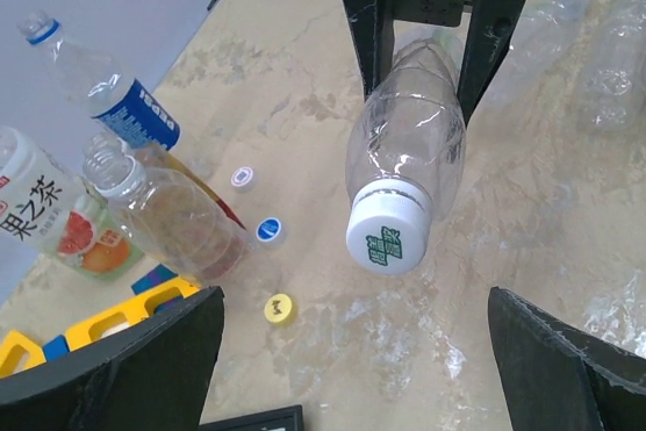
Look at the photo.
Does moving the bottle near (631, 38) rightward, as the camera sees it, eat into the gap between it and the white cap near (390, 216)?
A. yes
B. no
B.
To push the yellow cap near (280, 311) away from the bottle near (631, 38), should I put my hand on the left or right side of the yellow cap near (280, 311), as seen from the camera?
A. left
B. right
B.
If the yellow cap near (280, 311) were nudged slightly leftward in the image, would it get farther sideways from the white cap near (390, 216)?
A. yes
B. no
A.
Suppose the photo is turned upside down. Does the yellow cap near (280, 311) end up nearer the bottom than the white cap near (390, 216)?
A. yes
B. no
B.
